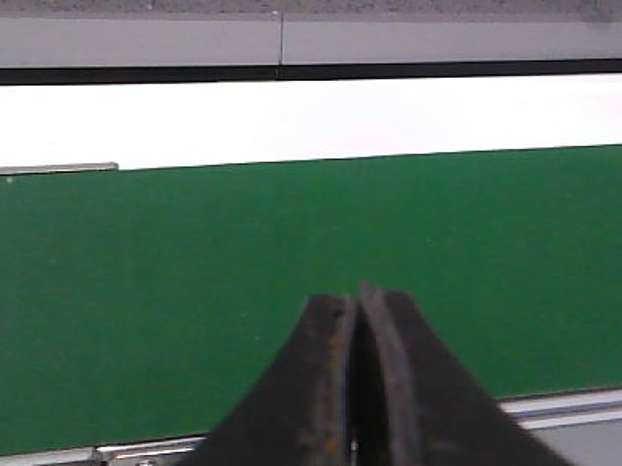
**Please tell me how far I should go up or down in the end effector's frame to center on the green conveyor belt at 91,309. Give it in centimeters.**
Move the gripper 9 centimetres down.

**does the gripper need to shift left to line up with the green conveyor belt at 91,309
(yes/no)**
Yes

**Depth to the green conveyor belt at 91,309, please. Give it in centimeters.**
Roughly 32 centimetres from the viewpoint.

